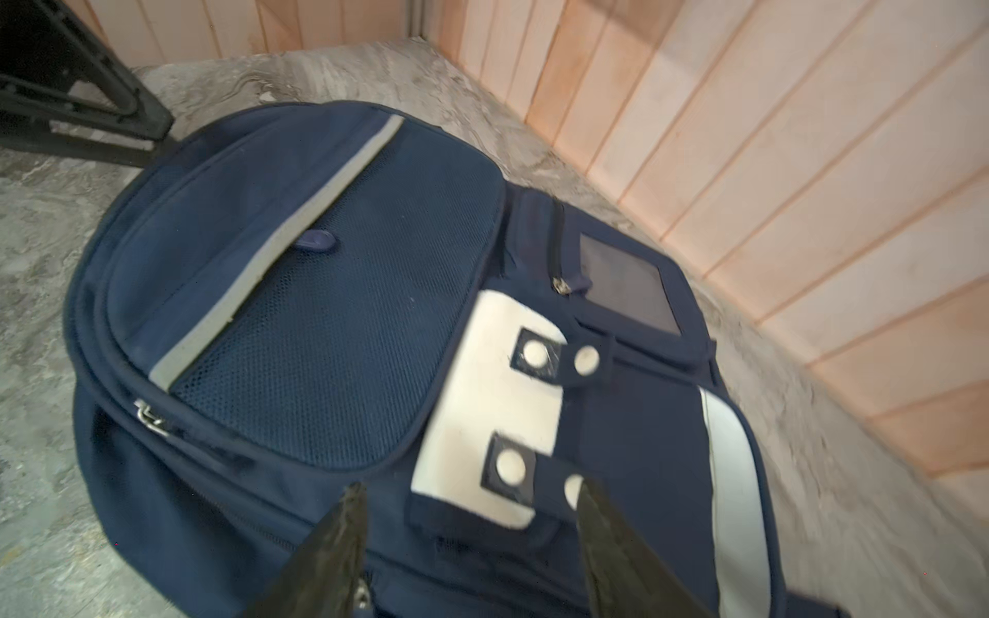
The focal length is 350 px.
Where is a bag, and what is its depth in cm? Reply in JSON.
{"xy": [341, 312], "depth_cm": 18.0}
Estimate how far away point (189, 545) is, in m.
0.160
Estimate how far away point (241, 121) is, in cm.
22.3
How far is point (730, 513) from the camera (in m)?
0.182
